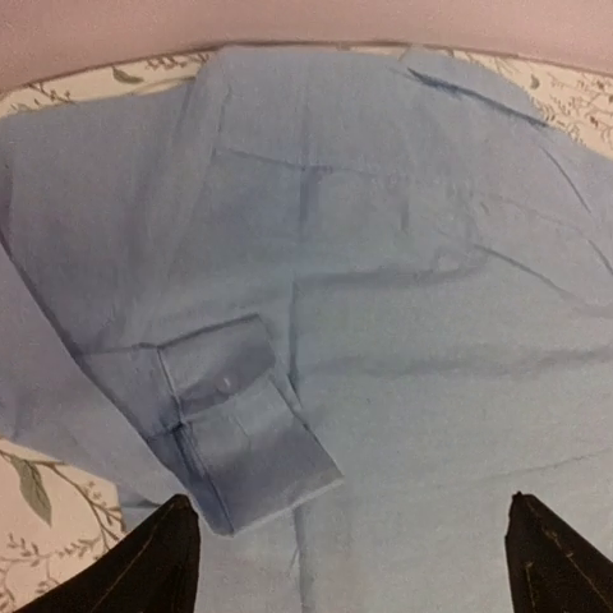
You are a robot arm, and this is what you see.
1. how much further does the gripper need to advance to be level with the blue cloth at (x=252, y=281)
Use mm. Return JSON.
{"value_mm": 155}
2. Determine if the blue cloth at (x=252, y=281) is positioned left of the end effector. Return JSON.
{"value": true}
